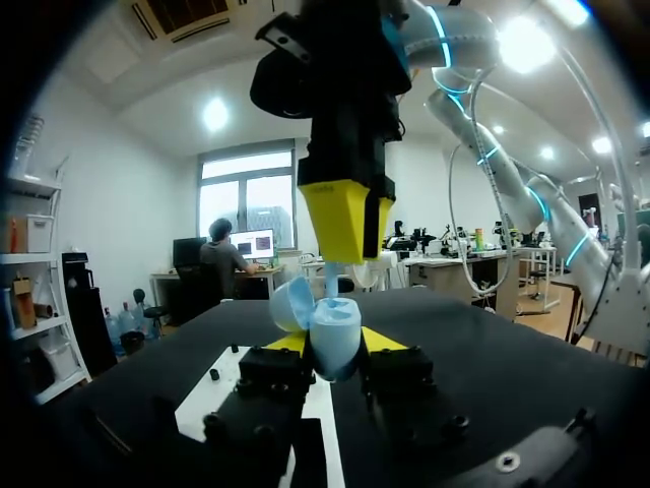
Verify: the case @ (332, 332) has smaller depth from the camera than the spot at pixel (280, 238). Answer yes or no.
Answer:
Yes.
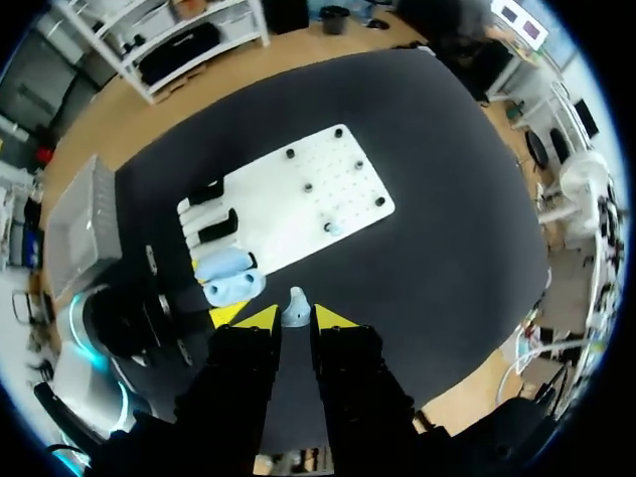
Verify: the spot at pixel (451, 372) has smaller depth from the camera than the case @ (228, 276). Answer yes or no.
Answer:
No.
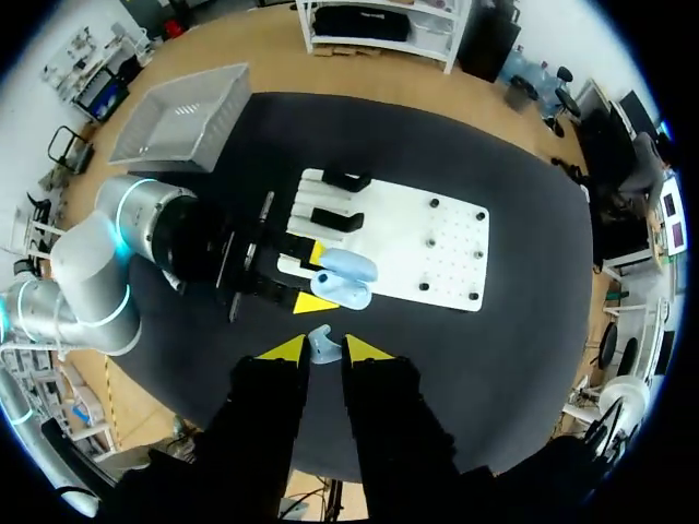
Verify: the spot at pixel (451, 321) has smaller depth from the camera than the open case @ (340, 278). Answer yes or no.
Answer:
No.
